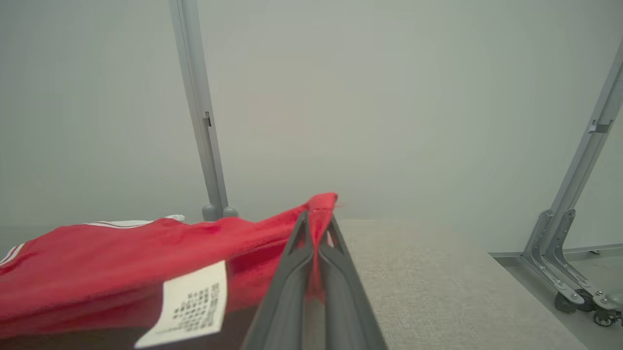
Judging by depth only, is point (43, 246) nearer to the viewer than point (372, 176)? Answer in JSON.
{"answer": true}
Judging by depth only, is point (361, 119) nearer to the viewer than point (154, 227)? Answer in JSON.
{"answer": false}
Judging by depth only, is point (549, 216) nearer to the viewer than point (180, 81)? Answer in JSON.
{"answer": false}
